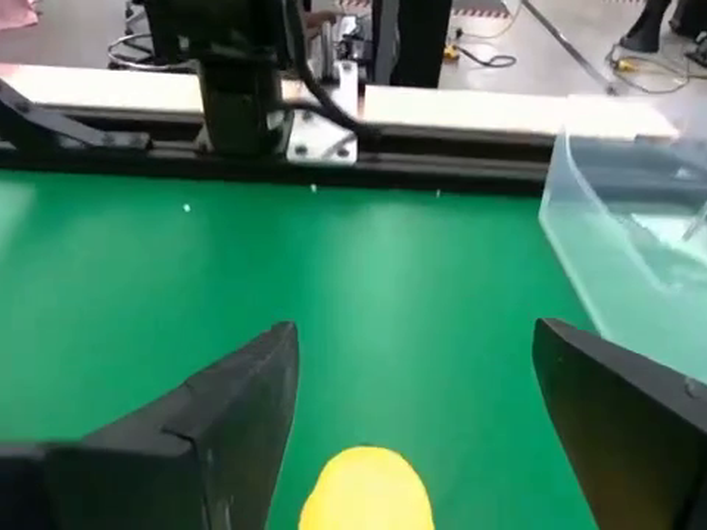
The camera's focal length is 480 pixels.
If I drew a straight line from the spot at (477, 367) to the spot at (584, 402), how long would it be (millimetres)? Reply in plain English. Roughly 159 mm in a straight line.
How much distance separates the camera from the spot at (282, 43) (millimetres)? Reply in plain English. 300 mm or so.
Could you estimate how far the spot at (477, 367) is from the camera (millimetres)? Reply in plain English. Estimated at 240 mm.
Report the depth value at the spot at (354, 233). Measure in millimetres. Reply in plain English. I'd say 317 mm.
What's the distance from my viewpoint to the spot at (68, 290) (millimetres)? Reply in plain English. 266 mm, roughly.
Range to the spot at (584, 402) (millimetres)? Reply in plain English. 85 mm from the camera.
